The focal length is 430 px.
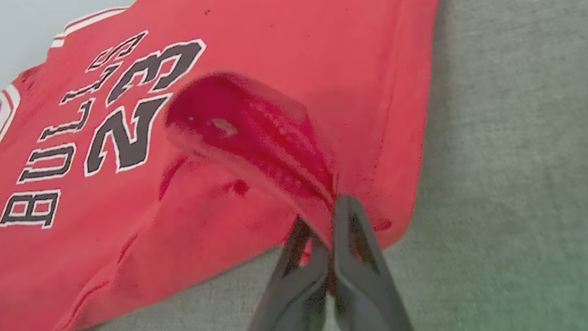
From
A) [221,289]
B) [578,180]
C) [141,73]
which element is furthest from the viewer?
[141,73]

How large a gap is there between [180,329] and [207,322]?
18 millimetres

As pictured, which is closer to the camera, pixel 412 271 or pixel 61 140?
pixel 412 271

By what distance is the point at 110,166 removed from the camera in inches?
10.26

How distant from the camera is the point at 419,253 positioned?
0.533 ft

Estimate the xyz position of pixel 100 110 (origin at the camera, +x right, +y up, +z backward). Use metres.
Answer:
(-0.137, 0.039, -0.307)

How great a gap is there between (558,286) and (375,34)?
125 millimetres

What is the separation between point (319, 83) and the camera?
19.4cm

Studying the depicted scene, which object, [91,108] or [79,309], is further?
[91,108]

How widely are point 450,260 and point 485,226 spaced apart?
0.71 inches

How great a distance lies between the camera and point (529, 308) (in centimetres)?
13.7

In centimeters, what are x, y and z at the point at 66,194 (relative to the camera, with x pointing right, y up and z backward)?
(-14.2, -1.8, -27.6)

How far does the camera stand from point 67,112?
13.39 inches

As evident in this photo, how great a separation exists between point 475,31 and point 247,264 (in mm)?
147

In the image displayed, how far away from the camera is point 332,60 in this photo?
0.20 meters

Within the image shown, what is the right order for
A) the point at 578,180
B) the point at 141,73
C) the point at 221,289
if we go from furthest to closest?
the point at 141,73 → the point at 221,289 → the point at 578,180

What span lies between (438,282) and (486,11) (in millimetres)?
121

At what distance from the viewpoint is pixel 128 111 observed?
27.9 centimetres

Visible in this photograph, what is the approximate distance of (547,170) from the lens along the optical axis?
148 mm

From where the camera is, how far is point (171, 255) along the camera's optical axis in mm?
189

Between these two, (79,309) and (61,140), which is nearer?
(79,309)

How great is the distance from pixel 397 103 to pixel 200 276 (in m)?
0.11

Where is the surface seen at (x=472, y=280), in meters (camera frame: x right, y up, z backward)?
(0.063, -0.041, -0.149)
